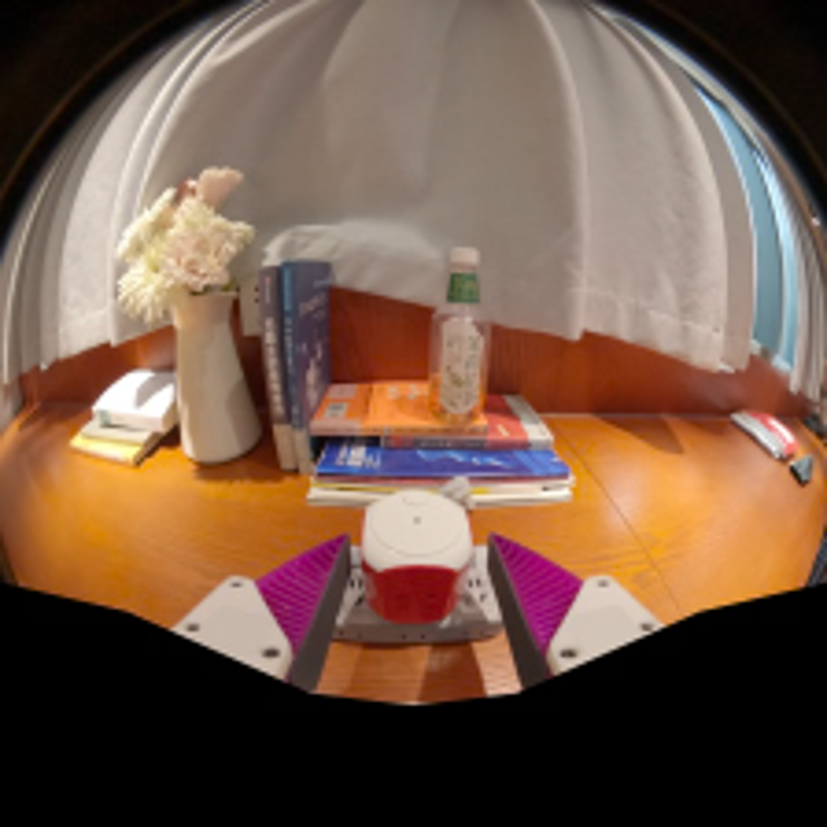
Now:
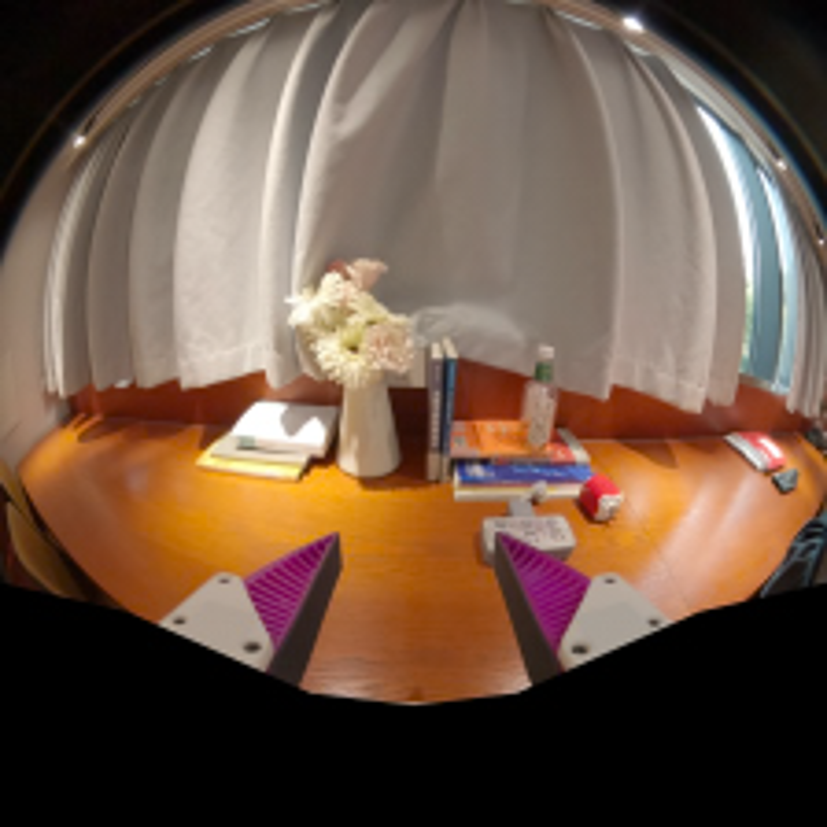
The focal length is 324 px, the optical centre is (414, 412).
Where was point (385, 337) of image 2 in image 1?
[193, 245]
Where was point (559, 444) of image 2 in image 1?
[501, 416]
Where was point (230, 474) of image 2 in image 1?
[89, 456]
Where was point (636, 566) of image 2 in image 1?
hidden
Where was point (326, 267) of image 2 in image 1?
[171, 188]
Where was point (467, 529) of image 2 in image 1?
hidden
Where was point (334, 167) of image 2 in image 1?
[198, 89]
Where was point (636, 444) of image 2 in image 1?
[623, 421]
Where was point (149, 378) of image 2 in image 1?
[48, 353]
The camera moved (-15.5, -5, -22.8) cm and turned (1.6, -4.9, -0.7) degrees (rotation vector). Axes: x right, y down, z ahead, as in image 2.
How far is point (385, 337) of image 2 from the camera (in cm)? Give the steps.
In image 1: (193, 245)
Lens distortion: too large to triangulate
Estimated depth ≈ 48.4 cm
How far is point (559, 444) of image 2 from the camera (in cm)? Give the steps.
In image 1: (501, 416)
Lens distortion: too large to triangulate
Estimated depth ≈ 64.5 cm
